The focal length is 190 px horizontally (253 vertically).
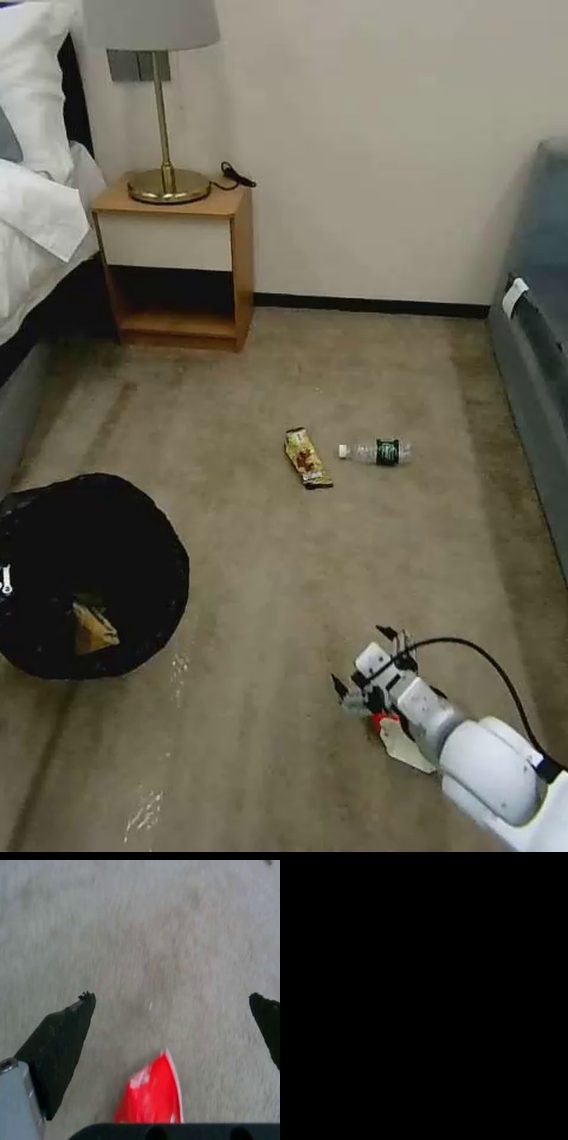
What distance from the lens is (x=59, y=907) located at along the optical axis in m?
0.228

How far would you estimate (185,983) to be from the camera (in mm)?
252

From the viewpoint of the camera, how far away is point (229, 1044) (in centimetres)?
24.6

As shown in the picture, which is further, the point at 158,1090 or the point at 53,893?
the point at 53,893

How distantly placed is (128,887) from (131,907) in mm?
26

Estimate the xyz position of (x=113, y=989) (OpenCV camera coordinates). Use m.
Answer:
(-0.030, -0.009, 0.220)

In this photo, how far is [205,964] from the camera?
27.2cm

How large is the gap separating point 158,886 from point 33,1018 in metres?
0.215

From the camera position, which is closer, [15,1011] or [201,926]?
[15,1011]

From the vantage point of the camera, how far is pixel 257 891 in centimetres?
36.8

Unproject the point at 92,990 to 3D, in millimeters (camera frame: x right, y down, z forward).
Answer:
(-52, -8, 213)

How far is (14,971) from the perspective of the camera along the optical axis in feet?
0.641

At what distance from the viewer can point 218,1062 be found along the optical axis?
234mm

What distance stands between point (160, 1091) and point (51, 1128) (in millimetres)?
98

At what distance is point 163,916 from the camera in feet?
0.891

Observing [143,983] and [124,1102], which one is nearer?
[124,1102]

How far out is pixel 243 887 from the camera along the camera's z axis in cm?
35.6

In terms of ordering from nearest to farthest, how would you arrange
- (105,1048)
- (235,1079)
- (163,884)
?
1. (105,1048)
2. (235,1079)
3. (163,884)

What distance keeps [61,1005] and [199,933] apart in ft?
0.680

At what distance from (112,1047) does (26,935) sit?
0.411 feet

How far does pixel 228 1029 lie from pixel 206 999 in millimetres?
45

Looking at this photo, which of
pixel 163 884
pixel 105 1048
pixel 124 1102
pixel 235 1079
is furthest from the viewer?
pixel 163 884

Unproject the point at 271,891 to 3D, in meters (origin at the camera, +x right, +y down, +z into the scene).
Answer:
(0.286, -0.179, 0.385)
